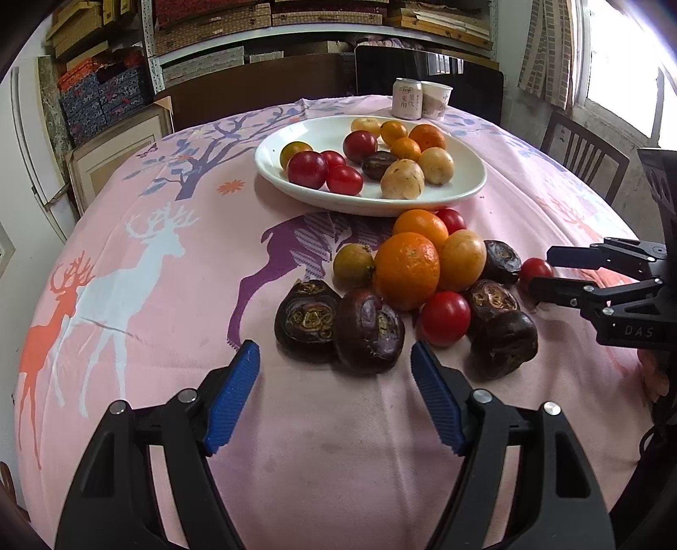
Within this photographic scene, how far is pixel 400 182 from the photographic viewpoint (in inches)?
8.02

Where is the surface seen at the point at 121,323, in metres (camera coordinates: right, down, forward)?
(-0.162, 0.034, 0.147)

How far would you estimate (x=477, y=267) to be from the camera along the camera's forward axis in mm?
142

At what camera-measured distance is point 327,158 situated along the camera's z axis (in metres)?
0.240

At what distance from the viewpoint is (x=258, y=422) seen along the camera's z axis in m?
0.113

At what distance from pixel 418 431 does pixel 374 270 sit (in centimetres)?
9.2

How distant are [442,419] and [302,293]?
0.097m

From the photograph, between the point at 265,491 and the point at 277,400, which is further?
the point at 277,400

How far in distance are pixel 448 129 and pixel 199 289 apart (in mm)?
500

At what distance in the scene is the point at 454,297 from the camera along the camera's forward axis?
133 millimetres

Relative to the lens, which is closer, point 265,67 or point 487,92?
point 265,67

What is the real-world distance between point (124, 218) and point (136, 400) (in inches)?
9.70

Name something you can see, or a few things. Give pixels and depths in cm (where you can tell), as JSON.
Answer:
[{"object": "wooden chair", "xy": [584, 157]}, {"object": "stemmed red tomato", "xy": [535, 271], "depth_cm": 15.0}, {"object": "white plate", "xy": [466, 196], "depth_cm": 18.8}]

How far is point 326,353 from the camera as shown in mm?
129

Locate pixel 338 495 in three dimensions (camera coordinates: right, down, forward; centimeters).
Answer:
(0.2, 9.9, 8.9)

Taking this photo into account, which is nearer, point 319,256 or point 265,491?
point 265,491

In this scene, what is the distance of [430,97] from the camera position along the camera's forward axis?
42.9 centimetres

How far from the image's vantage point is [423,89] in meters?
0.423
